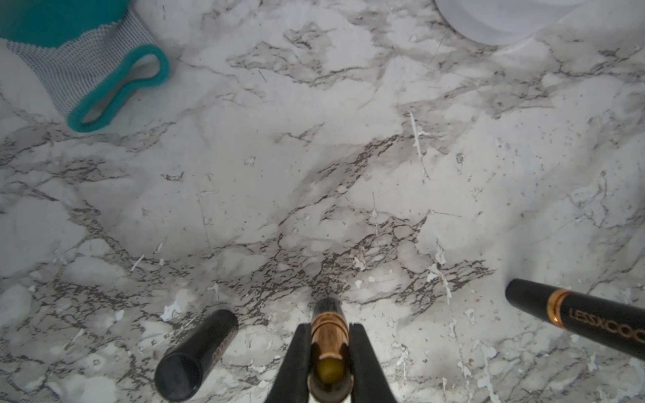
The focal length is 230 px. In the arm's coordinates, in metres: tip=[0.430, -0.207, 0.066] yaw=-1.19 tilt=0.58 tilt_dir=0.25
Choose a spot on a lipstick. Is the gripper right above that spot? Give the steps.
Lipstick: at (330, 337)
Where the gripper would land: (325, 333)
Gap right in the image ≈ 0.001 m
Gap up in the image ≈ 0.001 m
Image right, in the arm's axes = (cos(yaw), sin(yaw)) = (cos(-1.19), sin(-1.19)) = (0.372, -0.928)
Image up, in the arm's axes = (-sin(yaw), cos(yaw)) = (0.928, 0.372)
Move = gap right × image right + gap up × image up = 0.001 × (0.372, -0.928) + 0.001 × (0.928, 0.372) = (0.001, -0.001) m
New position = tip + move = (0.430, -0.207) + (0.001, -0.001) = (0.431, -0.208) m
Length of the move = √(0.001² + (-0.001)²) = 0.001 m
Lined up (within 0.02 m)? 0.001 < 0.02, so yes
